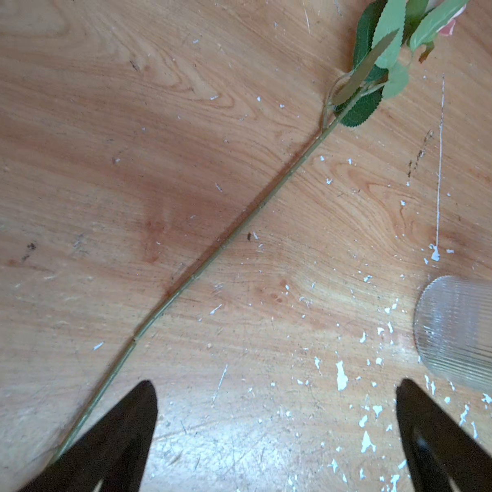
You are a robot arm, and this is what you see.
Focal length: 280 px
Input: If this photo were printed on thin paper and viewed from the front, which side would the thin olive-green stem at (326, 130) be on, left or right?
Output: Right.
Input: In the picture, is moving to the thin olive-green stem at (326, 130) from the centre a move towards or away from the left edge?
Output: Away from.
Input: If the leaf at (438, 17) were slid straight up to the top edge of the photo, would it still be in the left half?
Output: No.
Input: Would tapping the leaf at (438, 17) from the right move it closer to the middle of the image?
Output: Yes.
